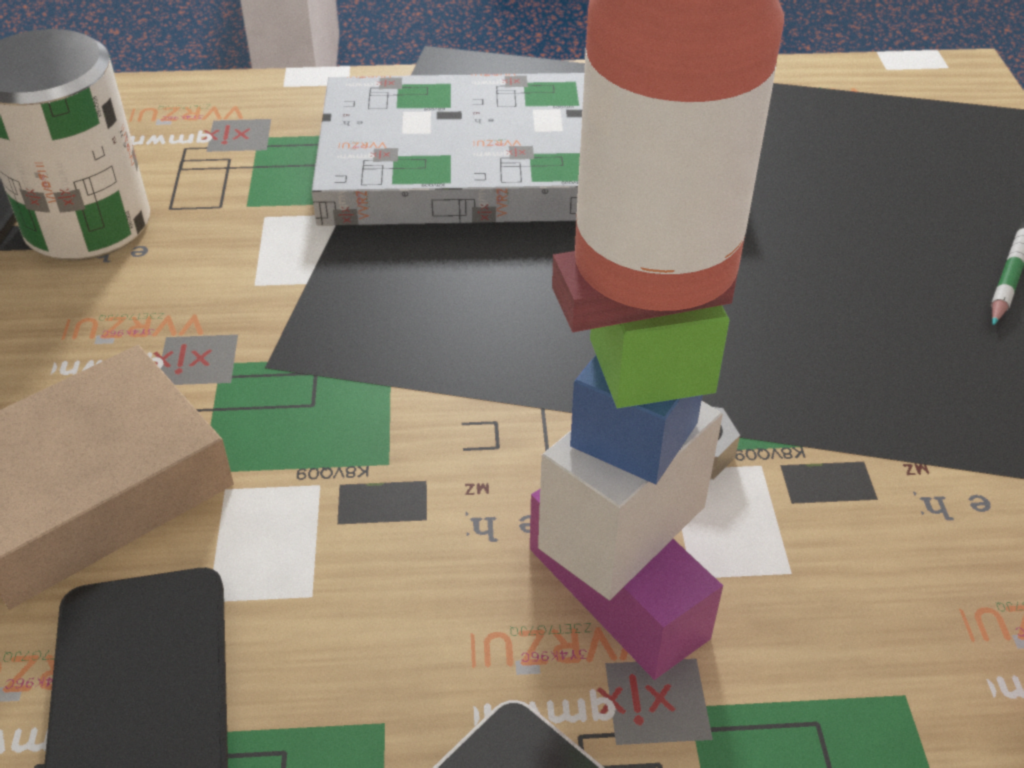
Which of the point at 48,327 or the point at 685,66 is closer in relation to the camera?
the point at 685,66

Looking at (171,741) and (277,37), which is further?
(277,37)

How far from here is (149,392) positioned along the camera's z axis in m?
0.551

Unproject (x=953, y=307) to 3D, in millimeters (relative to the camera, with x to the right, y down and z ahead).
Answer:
(246, -43, 647)

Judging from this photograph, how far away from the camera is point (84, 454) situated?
1.717 ft

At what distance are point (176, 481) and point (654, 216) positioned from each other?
285mm

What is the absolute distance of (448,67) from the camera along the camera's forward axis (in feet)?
2.711

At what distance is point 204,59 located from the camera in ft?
7.101

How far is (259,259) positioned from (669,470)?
0.329m

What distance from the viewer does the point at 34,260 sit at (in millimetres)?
673

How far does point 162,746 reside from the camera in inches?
17.76

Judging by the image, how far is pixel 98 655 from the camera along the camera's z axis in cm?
47.9

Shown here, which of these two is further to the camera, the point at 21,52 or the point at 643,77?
the point at 21,52

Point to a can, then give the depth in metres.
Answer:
(67, 147), 0.618 metres

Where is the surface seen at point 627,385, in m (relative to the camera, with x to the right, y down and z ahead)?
(0.039, 0.001, 0.396)

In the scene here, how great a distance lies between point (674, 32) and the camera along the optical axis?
0.990 feet

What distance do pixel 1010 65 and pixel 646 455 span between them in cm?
204.9
